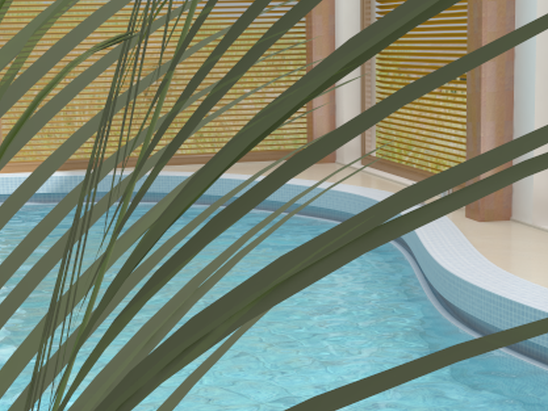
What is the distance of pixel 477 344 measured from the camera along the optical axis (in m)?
0.23

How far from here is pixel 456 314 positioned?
7.91m

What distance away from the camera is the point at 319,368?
667cm

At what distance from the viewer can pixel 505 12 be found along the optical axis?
992cm

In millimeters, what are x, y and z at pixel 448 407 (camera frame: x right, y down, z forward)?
(883, 1026, 5950)

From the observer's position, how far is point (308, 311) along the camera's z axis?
804 cm

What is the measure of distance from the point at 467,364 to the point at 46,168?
6180 millimetres

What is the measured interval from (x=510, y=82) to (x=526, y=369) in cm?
398

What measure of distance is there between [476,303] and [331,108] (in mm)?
7826

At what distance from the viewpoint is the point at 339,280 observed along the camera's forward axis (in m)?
9.06

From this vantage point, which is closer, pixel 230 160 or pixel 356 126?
pixel 356 126

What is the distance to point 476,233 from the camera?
9585 millimetres

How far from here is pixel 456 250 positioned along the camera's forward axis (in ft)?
27.6

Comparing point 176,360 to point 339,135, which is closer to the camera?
point 339,135

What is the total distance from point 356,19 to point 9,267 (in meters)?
14.0

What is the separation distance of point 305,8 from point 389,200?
6 cm

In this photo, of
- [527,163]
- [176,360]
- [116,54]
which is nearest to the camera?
[527,163]

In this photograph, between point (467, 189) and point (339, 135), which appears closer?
point (467, 189)

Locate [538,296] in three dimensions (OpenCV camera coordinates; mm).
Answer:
(1543, 533, 6923)

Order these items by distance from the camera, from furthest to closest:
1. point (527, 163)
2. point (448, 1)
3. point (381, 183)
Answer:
1. point (381, 183)
2. point (448, 1)
3. point (527, 163)

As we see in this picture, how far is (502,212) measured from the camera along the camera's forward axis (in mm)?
10164

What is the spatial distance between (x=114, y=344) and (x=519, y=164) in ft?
23.4

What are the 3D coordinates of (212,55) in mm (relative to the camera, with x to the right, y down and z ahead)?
(-17, -41, 322)
